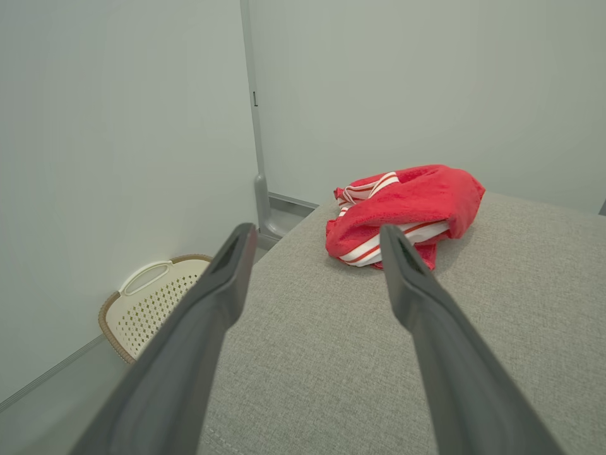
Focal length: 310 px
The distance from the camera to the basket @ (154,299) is 64.7 centimeters.
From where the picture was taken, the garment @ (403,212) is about 29.1 centimeters away.
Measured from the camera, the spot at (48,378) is 54.6 centimeters away.
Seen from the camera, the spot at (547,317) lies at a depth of 26.4 centimeters.
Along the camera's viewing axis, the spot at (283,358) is 26.1 centimeters out.
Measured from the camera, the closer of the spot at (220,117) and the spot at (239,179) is the spot at (220,117).
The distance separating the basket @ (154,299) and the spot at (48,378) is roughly 21.6 centimeters.
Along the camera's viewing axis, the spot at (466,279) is 31.0 centimeters out.
